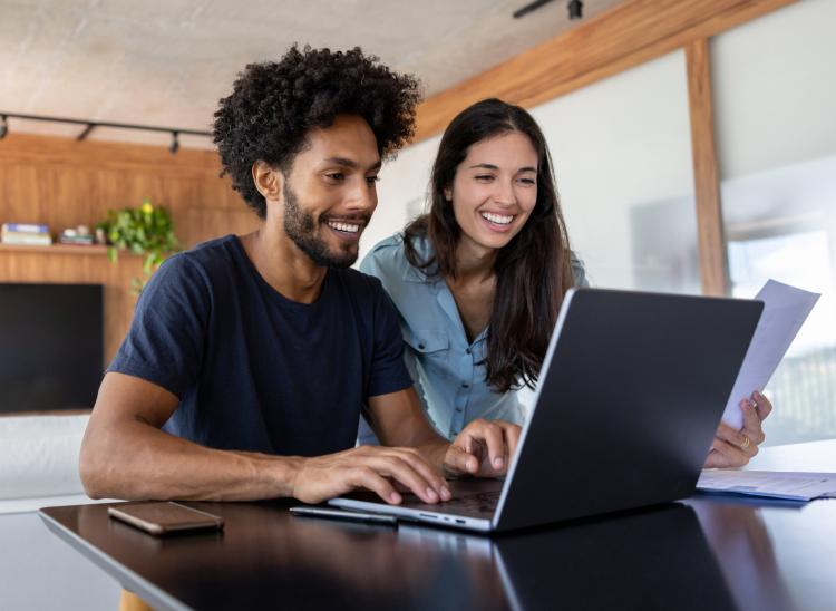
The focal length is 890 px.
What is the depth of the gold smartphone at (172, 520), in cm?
88.7
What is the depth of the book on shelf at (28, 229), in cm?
671.1
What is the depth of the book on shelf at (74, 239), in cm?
688.7
